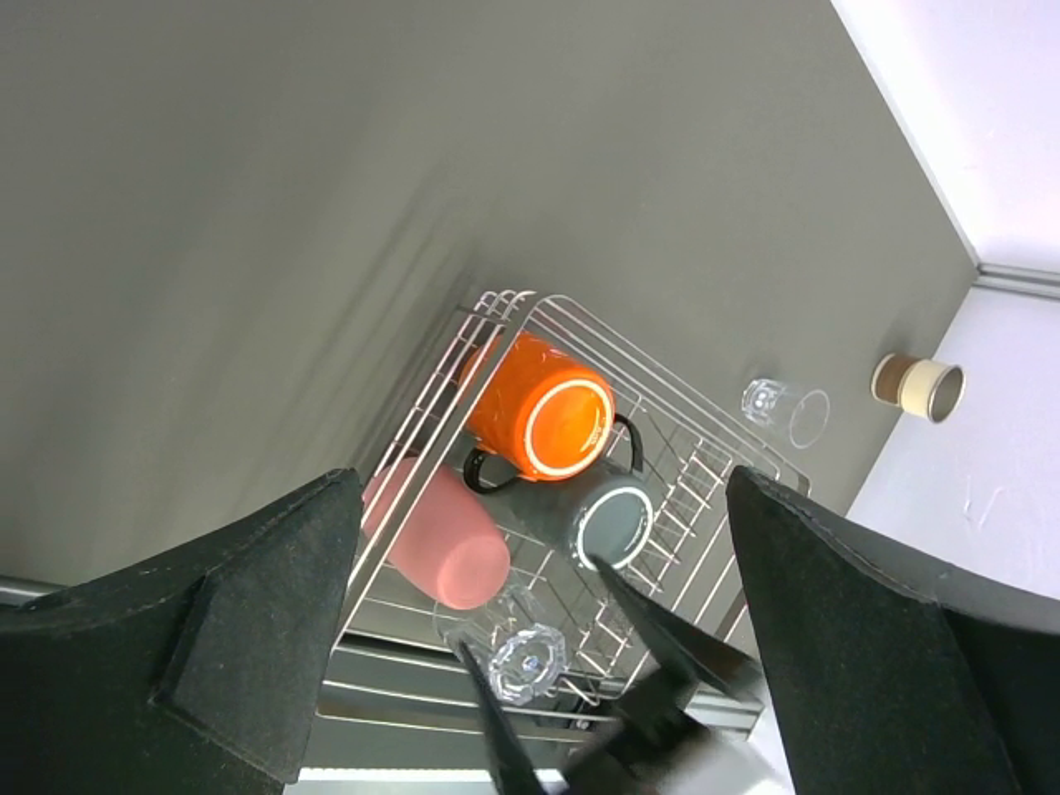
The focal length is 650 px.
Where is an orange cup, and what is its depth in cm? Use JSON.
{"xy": [542, 414], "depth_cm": 42.2}
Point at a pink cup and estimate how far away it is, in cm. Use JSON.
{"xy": [451, 550], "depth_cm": 39.5}
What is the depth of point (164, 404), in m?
0.40
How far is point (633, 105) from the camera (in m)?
0.52
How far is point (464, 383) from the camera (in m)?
0.42
